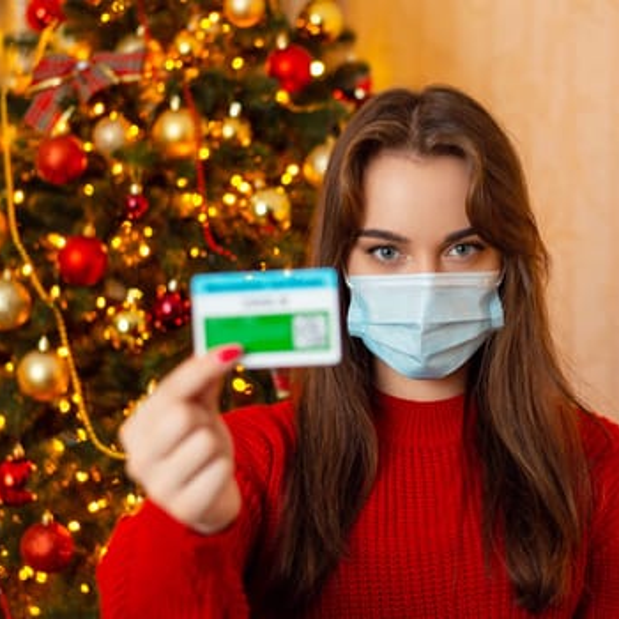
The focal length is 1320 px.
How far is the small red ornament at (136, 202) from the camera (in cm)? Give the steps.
Opposite edges: (136, 183), (136, 220)
Actual size: about 6.7 cm
Apparent size = 220 - 183 = 37 px
Distance = focal length * actual size / apparent size = 1320 * 6.7 / 37 = 239.0 cm
